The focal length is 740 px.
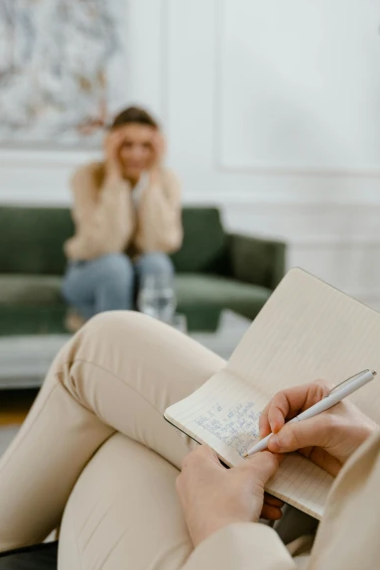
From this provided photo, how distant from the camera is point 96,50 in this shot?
3380 millimetres

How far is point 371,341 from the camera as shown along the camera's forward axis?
2.60ft

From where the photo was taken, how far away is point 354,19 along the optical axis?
12.4ft

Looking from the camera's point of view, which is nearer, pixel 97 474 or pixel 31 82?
pixel 97 474

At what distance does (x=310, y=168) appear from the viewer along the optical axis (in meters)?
3.78

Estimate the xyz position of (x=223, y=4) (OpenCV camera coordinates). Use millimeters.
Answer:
(166, -1378, 3563)

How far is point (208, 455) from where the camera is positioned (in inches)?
28.1

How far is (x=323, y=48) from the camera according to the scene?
3.75 meters

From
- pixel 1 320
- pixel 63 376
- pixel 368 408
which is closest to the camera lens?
pixel 368 408

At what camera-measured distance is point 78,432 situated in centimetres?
93

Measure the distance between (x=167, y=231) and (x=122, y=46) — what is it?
1029 millimetres

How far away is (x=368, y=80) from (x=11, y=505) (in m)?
3.41

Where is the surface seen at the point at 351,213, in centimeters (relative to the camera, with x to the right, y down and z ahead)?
(85, -38, 384)

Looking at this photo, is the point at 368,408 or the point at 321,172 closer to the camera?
the point at 368,408

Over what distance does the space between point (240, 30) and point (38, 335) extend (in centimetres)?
225

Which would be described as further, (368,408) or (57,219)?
(57,219)

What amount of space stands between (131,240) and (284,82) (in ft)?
4.22

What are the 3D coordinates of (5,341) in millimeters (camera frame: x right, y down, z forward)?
(-478, 145, 1911)

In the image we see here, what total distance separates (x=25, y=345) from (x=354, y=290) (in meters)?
2.35

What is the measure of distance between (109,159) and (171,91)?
0.77m

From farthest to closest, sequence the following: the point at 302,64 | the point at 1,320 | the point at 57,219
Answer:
the point at 302,64
the point at 57,219
the point at 1,320

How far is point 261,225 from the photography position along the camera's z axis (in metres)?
3.74

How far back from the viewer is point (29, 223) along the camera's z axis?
311 centimetres
